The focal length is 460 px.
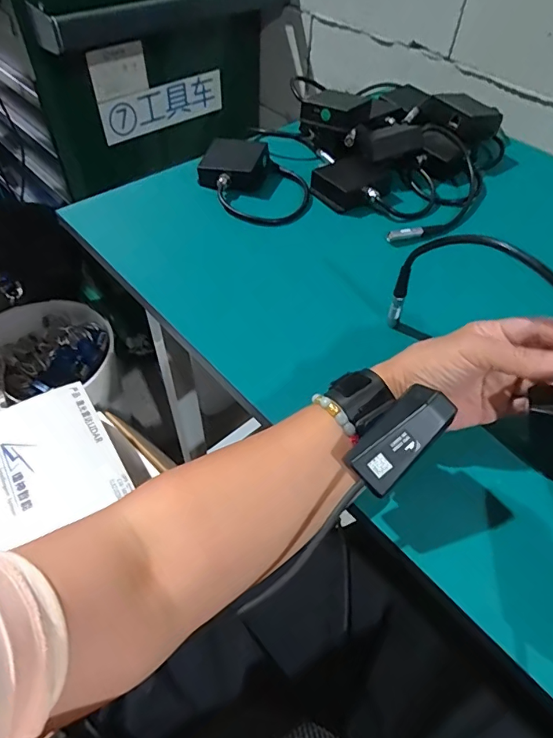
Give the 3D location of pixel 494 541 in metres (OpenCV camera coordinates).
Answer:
(0.146, 0.115, 0.310)

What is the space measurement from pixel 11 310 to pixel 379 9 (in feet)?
3.011

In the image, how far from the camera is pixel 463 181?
0.591 meters

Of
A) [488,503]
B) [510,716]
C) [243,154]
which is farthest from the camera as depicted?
[243,154]

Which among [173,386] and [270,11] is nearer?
[173,386]

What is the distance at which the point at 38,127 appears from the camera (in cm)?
104.3

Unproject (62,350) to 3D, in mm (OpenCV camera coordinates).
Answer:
(-458, -40, 989)

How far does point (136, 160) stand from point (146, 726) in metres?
0.967

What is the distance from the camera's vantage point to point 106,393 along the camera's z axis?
0.985m

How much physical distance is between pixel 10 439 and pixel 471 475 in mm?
676

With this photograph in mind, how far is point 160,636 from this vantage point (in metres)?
0.240

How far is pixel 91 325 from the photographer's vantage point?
1021 mm

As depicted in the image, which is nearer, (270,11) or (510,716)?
(510,716)

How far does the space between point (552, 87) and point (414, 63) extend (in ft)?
0.712

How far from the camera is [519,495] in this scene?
0.328 meters

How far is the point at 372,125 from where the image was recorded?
0.633 metres

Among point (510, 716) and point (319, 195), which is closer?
point (510, 716)

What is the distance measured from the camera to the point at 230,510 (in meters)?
0.264

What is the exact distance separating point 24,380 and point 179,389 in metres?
0.411

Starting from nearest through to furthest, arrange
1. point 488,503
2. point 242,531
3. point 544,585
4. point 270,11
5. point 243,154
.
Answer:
1. point 242,531
2. point 544,585
3. point 488,503
4. point 243,154
5. point 270,11

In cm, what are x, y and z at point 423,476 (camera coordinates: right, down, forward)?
(10.8, 7.9, 33.9)

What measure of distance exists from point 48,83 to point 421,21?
0.597m

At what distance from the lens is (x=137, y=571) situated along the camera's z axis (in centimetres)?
23.5
